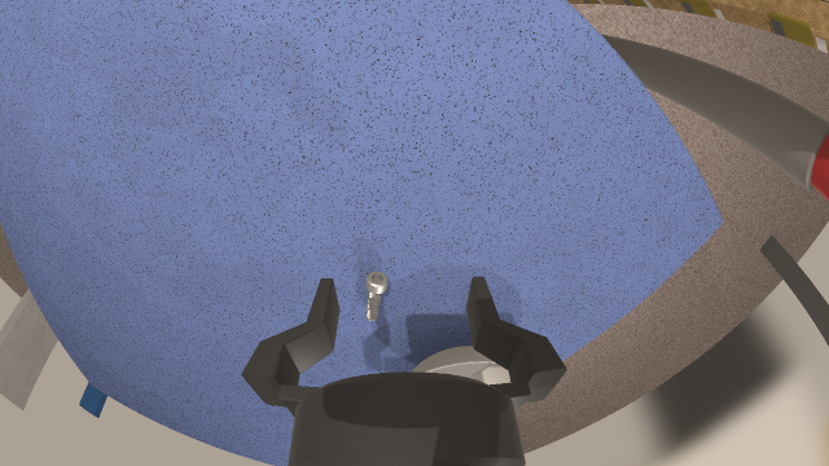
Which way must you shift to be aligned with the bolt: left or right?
Left.

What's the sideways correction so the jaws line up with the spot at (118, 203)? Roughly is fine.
Left: 24 cm.

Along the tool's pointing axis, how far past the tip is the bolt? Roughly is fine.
Approx. 6 cm.

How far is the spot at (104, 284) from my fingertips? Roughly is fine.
Approx. 38 cm.

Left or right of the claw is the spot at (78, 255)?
Left.

